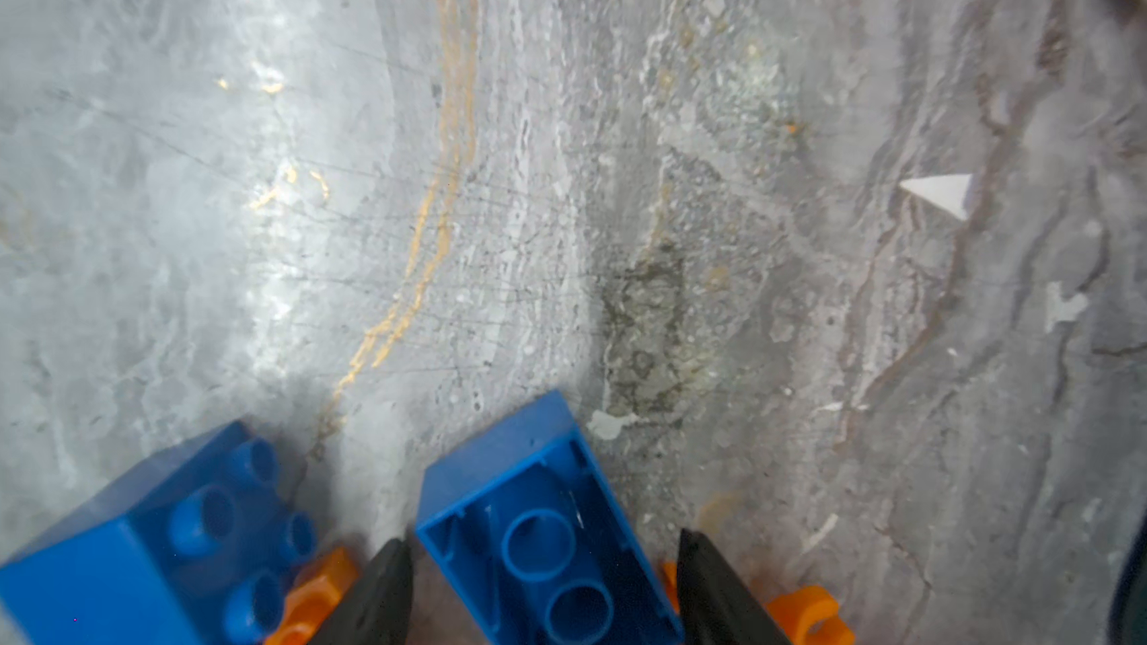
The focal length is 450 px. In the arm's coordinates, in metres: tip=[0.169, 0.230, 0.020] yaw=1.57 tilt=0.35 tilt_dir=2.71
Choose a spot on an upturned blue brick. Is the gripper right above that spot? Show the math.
Upturned blue brick: pixel (553, 580)
Spot straight below the gripper: (532, 562)
Gap right in the image ≈ 0.003 m
Gap up in the image ≈ 0.003 m
Image right, in the arm's axes = (cos(yaw), sin(yaw)) = (cos(1.57), sin(1.57)) = (0.001, 1.000)
Image up, in the arm's axes = (-sin(yaw), cos(yaw)) = (-1.000, 0.001)
Move = gap right × image right + gap up × image up = 0.003 × (0.001, 1.000) + 0.003 × (-1.000, 0.001) = (-0.003, 0.003) m
New position = tip + move = (0.169, 0.230) + (-0.003, 0.003) = (0.166, 0.233) m
Length of the move = √((-0.003)² + 0.003²) = 0.004 m
Lined up (within 0.02 m)? 0.004 < 0.02, so yes
